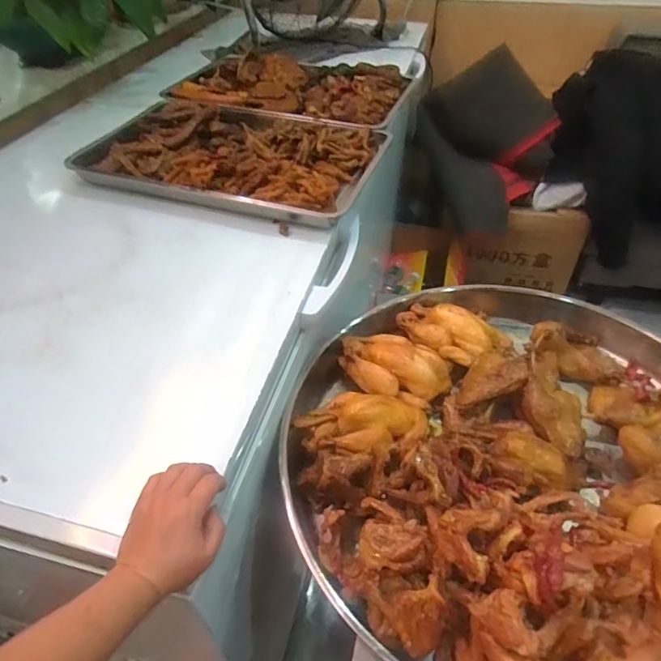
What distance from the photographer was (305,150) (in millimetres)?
1063

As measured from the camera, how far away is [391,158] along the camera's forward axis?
168.8 centimetres

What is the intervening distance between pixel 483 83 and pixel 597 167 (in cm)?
54.0

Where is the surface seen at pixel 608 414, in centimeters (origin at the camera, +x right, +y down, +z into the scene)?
(43.9, 13.2, 79.3)

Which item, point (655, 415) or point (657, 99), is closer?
point (655, 415)

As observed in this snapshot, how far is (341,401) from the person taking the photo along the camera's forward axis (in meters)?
0.773

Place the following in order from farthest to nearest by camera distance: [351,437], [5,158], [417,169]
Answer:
[417,169] → [5,158] → [351,437]

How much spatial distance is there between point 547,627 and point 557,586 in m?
0.046

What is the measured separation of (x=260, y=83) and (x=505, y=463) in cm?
119.5

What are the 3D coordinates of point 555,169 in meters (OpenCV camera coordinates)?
(0.915, -0.655, 2.049)

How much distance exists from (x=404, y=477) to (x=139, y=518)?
319mm

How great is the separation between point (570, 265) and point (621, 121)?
543 mm

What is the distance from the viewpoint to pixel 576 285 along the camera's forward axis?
2062mm

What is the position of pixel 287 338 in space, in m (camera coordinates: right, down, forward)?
(-0.064, 0.011, 0.739)

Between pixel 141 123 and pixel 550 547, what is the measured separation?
3.852 feet

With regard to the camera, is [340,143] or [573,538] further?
[340,143]

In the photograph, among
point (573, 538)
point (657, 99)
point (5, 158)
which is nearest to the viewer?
point (573, 538)

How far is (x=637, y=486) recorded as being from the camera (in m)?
0.671

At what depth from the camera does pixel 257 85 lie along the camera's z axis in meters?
1.379

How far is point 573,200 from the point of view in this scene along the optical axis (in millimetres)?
1865

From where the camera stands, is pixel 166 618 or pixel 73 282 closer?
pixel 73 282

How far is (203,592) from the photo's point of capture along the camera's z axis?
604 mm

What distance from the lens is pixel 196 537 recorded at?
1.545ft
